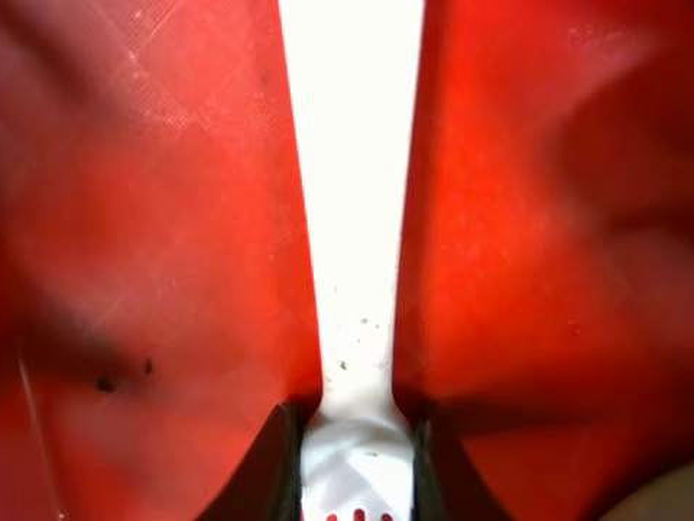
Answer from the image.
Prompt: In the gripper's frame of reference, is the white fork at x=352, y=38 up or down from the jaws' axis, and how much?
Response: 7.1 cm up

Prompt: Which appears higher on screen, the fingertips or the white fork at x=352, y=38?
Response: the white fork at x=352, y=38

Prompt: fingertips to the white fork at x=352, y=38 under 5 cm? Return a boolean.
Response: false

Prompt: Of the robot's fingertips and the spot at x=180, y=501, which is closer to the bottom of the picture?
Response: the spot at x=180, y=501

